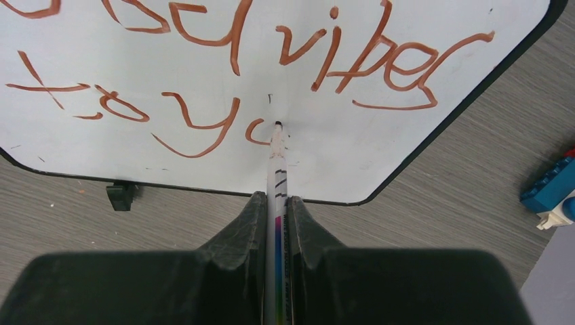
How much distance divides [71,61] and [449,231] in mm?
362

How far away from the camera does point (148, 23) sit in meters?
0.12

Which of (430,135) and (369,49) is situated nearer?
(369,49)

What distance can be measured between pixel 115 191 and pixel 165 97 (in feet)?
0.40

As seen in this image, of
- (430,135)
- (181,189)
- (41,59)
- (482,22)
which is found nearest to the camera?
(482,22)

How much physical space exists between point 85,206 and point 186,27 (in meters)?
0.23

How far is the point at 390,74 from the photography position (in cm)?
14.4

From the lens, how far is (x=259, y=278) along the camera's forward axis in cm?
8.9

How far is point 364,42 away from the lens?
130mm

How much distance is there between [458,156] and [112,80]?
32.0 centimetres

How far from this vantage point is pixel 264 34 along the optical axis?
12.7 cm

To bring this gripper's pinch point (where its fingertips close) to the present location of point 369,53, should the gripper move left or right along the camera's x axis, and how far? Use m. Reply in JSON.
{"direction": "right", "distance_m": 0.042}

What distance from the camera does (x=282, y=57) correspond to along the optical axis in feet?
0.45

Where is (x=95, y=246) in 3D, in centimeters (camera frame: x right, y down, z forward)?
(-18.2, 7.7, 28.0)

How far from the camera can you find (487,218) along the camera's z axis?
0.33 meters

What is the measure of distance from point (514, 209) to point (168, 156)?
14.57 inches

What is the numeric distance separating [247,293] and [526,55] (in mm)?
380

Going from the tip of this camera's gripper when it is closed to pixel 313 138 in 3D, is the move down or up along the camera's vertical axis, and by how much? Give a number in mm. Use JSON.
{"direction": "up", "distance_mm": 36}

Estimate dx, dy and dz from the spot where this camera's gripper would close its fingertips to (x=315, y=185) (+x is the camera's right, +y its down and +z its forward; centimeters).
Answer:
(2.9, -0.2, 9.5)

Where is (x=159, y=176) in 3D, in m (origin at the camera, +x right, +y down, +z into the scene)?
(-0.103, 0.008, 0.240)

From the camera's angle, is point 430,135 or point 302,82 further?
point 430,135

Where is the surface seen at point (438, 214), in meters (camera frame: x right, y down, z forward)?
(0.169, 0.053, 0.319)

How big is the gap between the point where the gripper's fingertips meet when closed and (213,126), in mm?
68

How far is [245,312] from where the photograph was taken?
63 mm

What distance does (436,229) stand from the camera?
0.32m

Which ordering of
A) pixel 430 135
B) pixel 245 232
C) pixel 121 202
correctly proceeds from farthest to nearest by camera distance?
pixel 121 202 → pixel 430 135 → pixel 245 232

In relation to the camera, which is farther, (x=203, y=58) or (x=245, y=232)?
(x=203, y=58)
